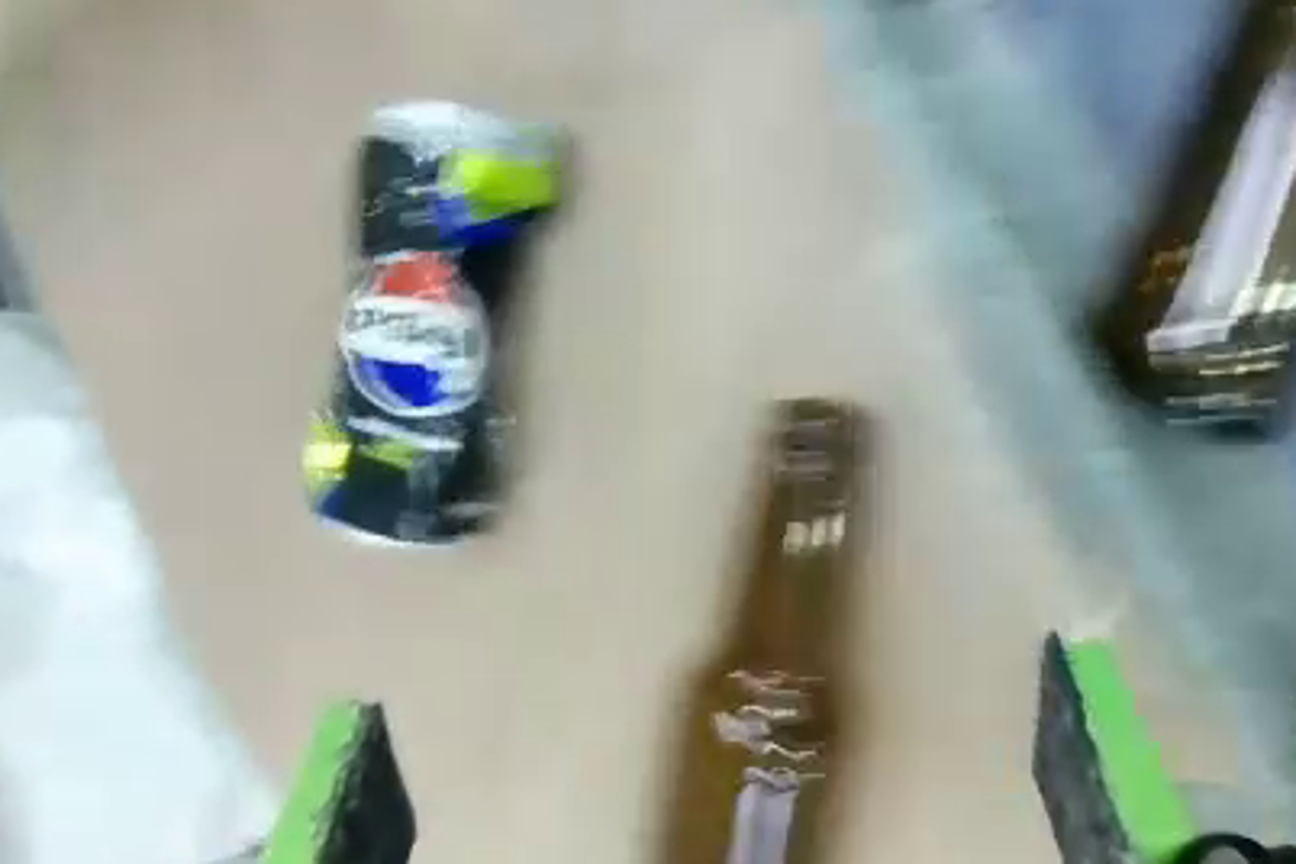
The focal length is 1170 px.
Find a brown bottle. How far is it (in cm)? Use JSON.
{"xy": [752, 736], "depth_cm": 30.7}
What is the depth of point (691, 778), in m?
0.316
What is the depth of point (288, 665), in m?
0.434
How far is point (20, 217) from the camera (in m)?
0.477
